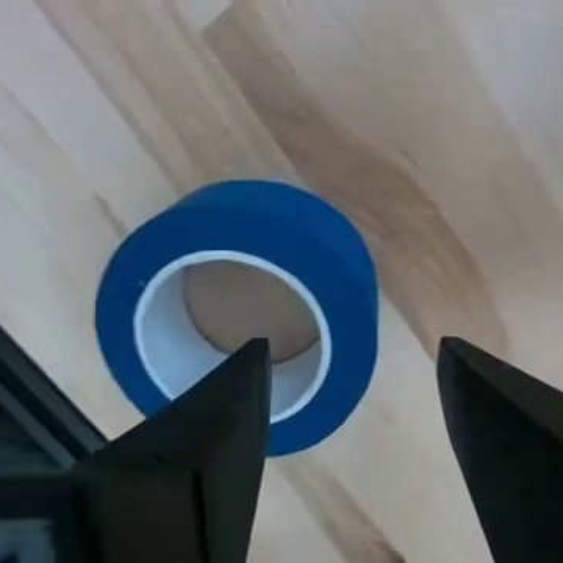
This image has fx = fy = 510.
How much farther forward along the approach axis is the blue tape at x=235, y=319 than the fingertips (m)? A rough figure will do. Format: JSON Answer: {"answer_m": 0.02}
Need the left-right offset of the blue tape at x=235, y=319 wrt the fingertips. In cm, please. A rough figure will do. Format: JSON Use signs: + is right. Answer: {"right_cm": -3}
